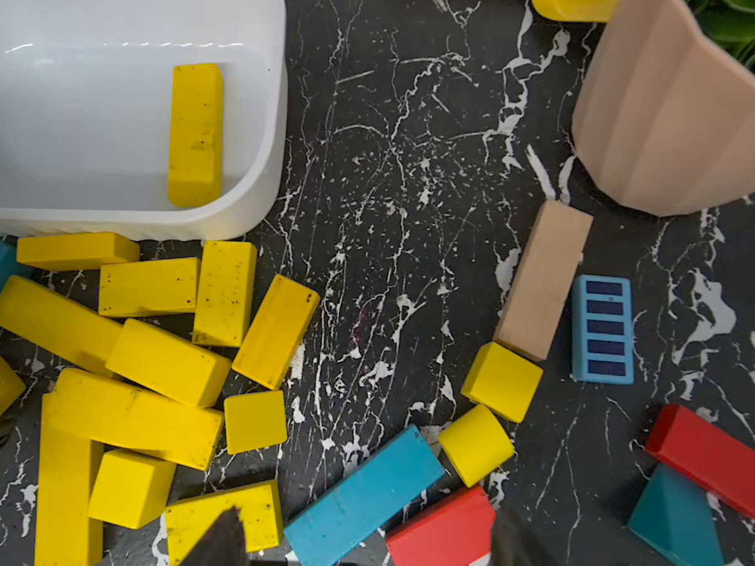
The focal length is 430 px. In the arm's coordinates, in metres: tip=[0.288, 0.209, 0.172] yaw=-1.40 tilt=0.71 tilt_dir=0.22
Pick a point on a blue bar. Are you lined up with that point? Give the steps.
Blue bar: at (361, 503)
Going straight down, the gripper lands at: (382, 457)
Gap right in the image ≈ -0.012 m
Gap up in the image ≈ -0.023 m
Image right, in the arm's axes = (cos(yaw), sin(yaw)) = (cos(-1.40), sin(-1.40)) = (0.170, -0.985)
Image up, in the arm's axes = (-sin(yaw), cos(yaw)) = (0.985, 0.170)
Move = gap right × image right + gap up × image up = -0.012 × (0.170, -0.985) + (-0.023) × (0.985, 0.170) = (-0.025, 0.008) m
Target = tip + move = (0.288, 0.209) + (-0.025, 0.008) = (0.263, 0.217) m
Length of the move = √((-0.025)² + 0.008²) = 0.026 m
Lined up (within 0.02 m)? 0.026 ≥ 0.02, so no
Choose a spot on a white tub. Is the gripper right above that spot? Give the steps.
White tub: at (74, 222)
Going straight down, the gripper lands at: (382, 457)
Gap right in the image ≈ -0.160 m
Gap up in the image ≈ 0.111 m
Image right, in the arm's axes = (cos(yaw), sin(yaw)) = (cos(-1.40), sin(-1.40)) = (0.170, -0.985)
Image up, in the arm's axes = (-sin(yaw), cos(yaw)) = (0.985, 0.170)
Move = gap right × image right + gap up × image up = -0.160 × (0.170, -0.985) + 0.111 × (0.985, 0.170) = (0.082, 0.176) m
Target = tip + move = (0.288, 0.209) + (0.082, 0.176) = (0.370, 0.385) m
Length of the move = √(0.082² + 0.176²) = 0.194 m
Lined up (within 0.02 m)? 0.194 ≥ 0.02, so no
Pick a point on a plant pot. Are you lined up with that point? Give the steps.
Plant pot: at (699, 121)
Going straight down, the gripper lands at: (382, 457)
Gap right in the image ≈ 0.137 m
Gap up in the image ≈ 0.136 m
Image right, in the arm's axes = (cos(yaw), sin(yaw)) = (cos(-1.40), sin(-1.40)) = (0.170, -0.985)
Image up, in the arm's axes = (-sin(yaw), cos(yaw)) = (0.985, 0.170)
Move = gap right × image right + gap up × image up = 0.137 × (0.170, -0.985) + 0.136 × (0.985, 0.170) = (0.157, -0.112) m
Target = tip + move = (0.288, 0.209) + (0.157, -0.112) = (0.445, 0.097) m
Length of the move = √(0.157² + (-0.112)²) = 0.193 m
Lined up (within 0.02 m)? 0.193 ≥ 0.02, so no
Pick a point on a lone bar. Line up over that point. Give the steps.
Lone bar: at (193, 136)
Going straight down, the gripper lands at: (382, 457)
Gap right in the image ≈ -0.123 m
Gap up in the image ≈ 0.184 m
Image right, in the arm's axes = (cos(yaw), sin(yaw)) = (cos(-1.40), sin(-1.40)) = (0.170, -0.985)
Image up, in the arm's axes = (-sin(yaw), cos(yaw)) = (0.985, 0.170)
Move = gap right × image right + gap up × image up = -0.123 × (0.170, -0.985) + 0.184 × (0.985, 0.170) = (0.160, 0.152) m
Target = tip + move = (0.288, 0.209) + (0.160, 0.152) = (0.448, 0.361) m
Length of the move = √(0.160² + 0.152²) = 0.221 m
Lined up before moving (within 0.02 m)? 0.221 ≥ 0.02, so no
